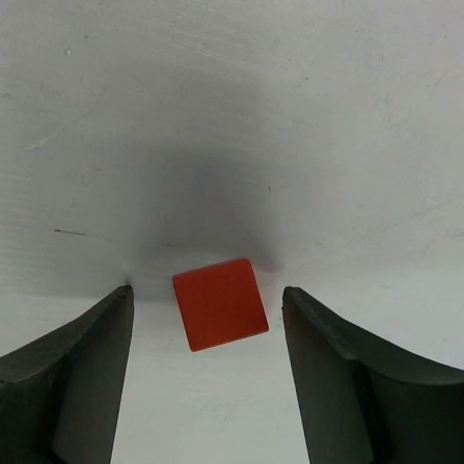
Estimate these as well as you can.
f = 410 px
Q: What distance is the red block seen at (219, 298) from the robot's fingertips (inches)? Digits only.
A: 0.3
